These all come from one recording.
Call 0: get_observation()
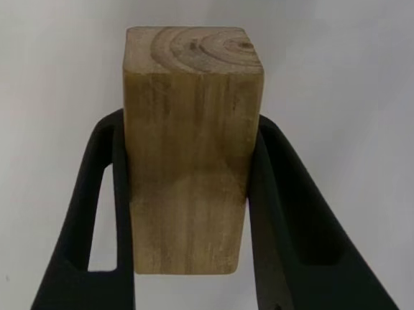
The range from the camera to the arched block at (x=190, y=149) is 0.101 meters.
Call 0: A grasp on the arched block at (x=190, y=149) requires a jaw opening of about 0.027 meters.
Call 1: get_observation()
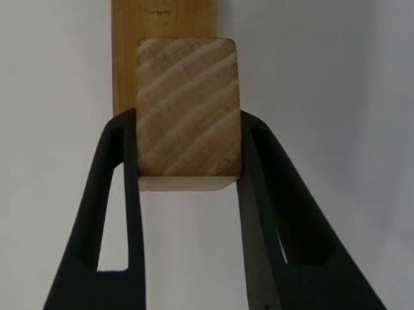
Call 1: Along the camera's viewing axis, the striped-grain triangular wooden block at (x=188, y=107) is 0.109 meters out.
